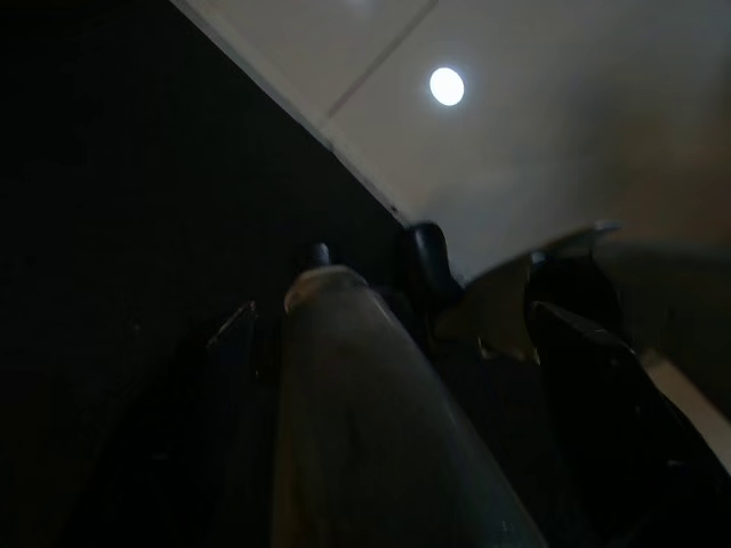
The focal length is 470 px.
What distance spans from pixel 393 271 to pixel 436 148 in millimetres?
178

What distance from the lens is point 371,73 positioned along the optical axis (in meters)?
0.603

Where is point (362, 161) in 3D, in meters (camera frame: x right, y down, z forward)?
(-0.014, -0.147, 0.613)

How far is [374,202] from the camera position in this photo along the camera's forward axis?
61.1 cm

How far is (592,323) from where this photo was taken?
0.314 feet

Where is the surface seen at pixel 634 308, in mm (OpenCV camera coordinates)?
(140, 19, 248)

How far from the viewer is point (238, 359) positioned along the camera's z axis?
3.95 inches

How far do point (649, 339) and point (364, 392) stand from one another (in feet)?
0.593

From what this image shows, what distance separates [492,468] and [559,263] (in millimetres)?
231

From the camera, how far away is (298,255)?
594 millimetres

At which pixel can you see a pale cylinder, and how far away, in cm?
(366, 412), 12.1 cm

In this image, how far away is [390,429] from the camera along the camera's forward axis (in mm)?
115

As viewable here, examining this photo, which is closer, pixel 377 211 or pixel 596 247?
pixel 596 247

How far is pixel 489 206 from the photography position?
63.9cm

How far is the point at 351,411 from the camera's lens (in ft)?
0.402

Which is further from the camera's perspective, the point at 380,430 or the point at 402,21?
the point at 402,21

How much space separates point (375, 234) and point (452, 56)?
10.15 inches

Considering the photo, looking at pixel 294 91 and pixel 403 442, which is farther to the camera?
pixel 294 91
